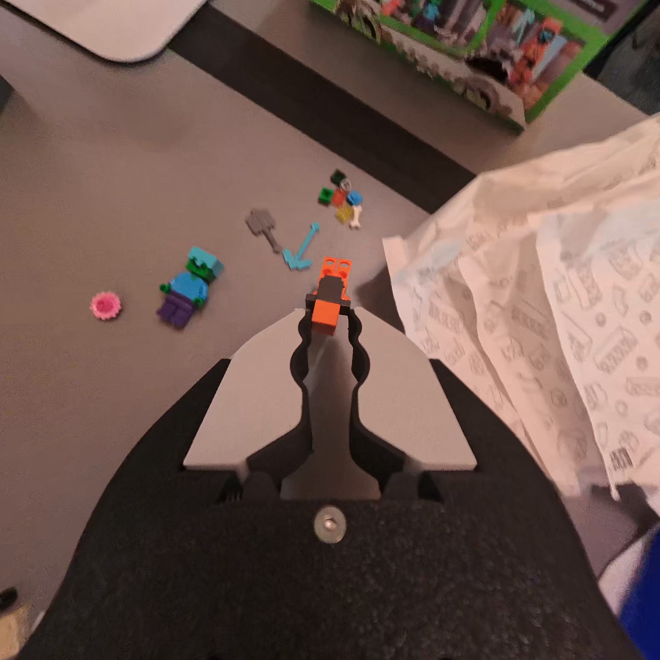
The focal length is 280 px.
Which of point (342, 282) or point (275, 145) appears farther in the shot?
point (275, 145)

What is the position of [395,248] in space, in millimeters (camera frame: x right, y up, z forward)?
(35, 43, 148)

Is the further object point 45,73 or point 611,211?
point 45,73

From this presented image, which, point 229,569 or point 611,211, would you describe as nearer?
point 229,569

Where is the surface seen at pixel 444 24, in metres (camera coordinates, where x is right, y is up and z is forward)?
(0.073, 0.195, 0.177)

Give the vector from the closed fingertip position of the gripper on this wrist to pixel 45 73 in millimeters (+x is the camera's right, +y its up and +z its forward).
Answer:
(-182, 155, 33)

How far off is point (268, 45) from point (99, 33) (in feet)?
0.356

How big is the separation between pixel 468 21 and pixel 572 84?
0.122 m

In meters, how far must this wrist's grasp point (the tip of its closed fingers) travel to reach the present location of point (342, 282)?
0.017

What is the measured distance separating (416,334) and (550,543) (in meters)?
0.112

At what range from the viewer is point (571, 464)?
164 millimetres

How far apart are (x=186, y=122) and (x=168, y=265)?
100 mm

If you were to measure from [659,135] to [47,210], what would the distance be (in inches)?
15.19

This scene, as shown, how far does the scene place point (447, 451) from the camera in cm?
6.6

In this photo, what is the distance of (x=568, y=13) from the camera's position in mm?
153

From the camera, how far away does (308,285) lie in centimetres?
17.6

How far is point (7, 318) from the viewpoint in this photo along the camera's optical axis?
153 mm

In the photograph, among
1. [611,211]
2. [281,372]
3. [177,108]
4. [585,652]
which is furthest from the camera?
[177,108]

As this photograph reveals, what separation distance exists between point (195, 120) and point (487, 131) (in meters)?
0.210

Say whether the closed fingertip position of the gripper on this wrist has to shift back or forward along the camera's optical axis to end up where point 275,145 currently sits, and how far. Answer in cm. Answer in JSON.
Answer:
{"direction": "forward", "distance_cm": 4.4}

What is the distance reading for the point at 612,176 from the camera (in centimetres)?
17.9

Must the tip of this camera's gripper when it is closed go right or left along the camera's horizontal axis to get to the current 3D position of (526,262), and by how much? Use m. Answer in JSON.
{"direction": "right", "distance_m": 0.113}

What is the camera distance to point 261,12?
0.202m

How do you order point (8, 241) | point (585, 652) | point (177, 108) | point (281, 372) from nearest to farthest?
point (585, 652)
point (281, 372)
point (8, 241)
point (177, 108)

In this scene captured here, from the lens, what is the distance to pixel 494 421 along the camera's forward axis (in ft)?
0.240

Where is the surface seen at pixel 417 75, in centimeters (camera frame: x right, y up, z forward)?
(6.6, 19.2, 21.0)

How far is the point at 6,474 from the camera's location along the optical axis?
0.142m
